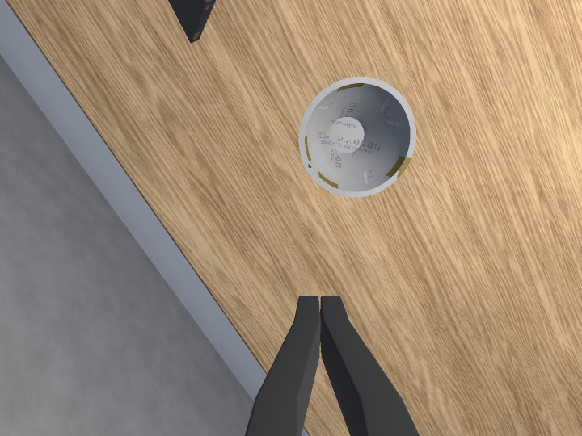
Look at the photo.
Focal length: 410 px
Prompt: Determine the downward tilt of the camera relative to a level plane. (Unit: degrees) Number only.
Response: 74

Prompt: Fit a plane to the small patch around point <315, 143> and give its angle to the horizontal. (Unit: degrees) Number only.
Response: 58

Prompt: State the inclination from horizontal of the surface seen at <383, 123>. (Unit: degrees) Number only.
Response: 57

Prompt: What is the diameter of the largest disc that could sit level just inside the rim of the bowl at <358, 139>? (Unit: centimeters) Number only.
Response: 8

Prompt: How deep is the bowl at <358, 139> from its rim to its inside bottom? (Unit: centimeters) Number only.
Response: 4

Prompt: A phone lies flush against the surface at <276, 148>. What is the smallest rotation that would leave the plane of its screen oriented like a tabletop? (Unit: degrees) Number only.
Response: 0

